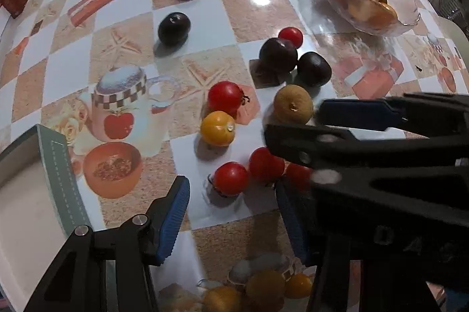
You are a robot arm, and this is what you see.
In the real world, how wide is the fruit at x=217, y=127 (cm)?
2 cm
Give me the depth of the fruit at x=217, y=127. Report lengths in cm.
12 cm
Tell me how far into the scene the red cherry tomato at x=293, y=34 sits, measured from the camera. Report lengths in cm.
14 cm
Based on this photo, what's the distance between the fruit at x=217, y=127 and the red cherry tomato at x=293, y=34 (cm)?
9 cm
